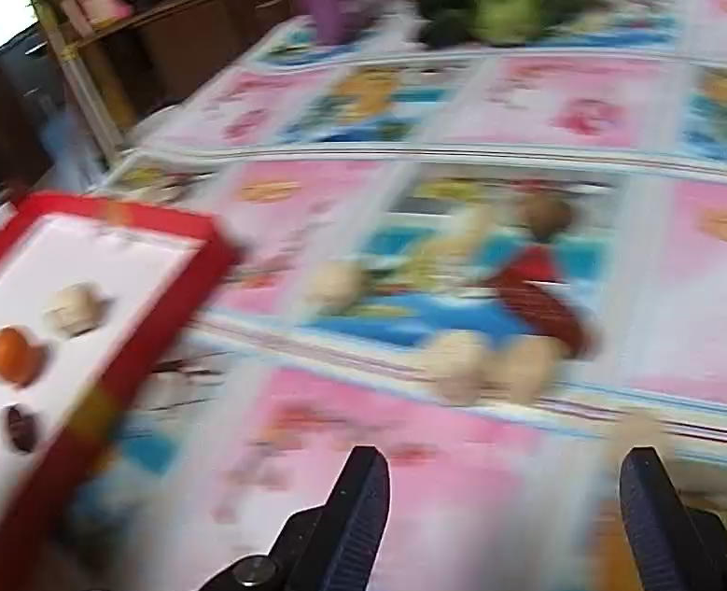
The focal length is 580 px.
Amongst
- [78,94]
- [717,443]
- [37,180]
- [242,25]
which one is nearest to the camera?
[717,443]

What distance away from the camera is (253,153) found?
0.408 metres

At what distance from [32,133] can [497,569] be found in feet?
12.709

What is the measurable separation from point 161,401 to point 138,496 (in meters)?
0.050

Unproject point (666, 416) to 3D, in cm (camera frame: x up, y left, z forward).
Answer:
(-4.0, -9.7, 16.5)

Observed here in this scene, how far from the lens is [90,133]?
2113mm

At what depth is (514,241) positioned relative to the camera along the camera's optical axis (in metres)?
0.249

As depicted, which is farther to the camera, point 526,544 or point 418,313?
point 418,313

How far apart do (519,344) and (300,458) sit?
0.090 metres

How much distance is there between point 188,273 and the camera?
0.283 m

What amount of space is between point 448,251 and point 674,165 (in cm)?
12.1

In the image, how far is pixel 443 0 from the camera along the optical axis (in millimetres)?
399

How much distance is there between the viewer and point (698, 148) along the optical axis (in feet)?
0.824

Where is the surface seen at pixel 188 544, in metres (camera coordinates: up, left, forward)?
(-0.091, 0.070, 0.196)

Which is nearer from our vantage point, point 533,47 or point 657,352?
point 657,352

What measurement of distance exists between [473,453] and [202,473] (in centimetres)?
10.9

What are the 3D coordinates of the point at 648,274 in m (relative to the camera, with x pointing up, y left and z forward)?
(0.009, -0.112, 0.208)

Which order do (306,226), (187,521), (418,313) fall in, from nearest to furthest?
(187,521) < (418,313) < (306,226)

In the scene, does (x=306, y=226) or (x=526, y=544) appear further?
(x=306, y=226)

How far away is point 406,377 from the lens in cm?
21.7

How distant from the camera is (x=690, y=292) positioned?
195 mm

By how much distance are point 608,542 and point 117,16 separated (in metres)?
1.967

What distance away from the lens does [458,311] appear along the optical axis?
0.758 ft
